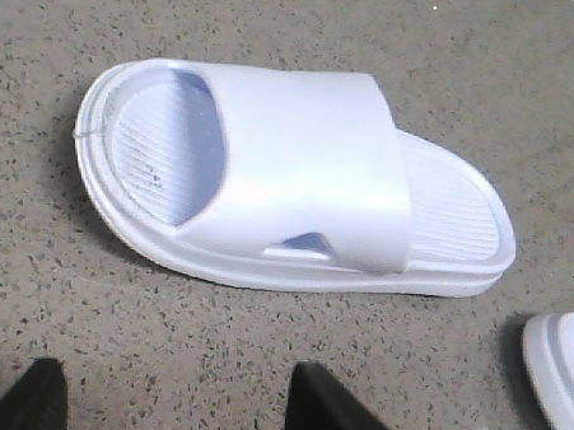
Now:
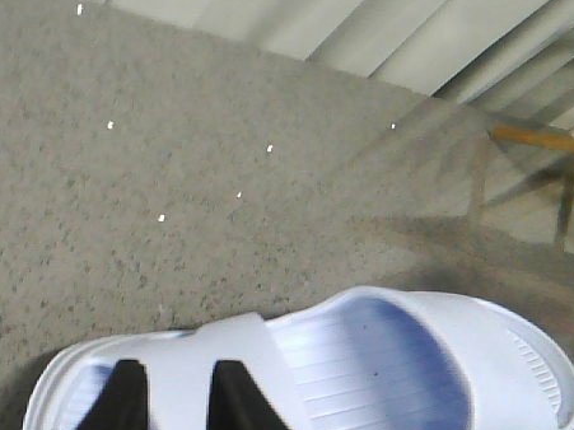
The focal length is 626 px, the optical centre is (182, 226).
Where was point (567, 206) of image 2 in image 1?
out of view
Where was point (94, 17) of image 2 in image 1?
out of view
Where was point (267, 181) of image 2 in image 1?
[463, 60]
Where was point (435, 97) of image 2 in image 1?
out of view
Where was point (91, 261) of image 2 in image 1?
[254, 48]
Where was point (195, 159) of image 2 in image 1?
[386, 12]
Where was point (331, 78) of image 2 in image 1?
[566, 3]
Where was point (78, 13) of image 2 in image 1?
out of view
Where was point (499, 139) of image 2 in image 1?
out of view
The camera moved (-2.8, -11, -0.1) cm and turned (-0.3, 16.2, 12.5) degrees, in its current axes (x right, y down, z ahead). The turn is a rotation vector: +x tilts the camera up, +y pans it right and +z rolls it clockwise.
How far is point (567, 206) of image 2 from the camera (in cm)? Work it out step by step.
Same point in image 1: out of view, so can't triangulate
Estimated depth ≈ 94.4 cm
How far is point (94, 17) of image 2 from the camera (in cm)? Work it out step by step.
Same point in image 1: out of view, so can't triangulate
Estimated depth ≈ 44.6 cm
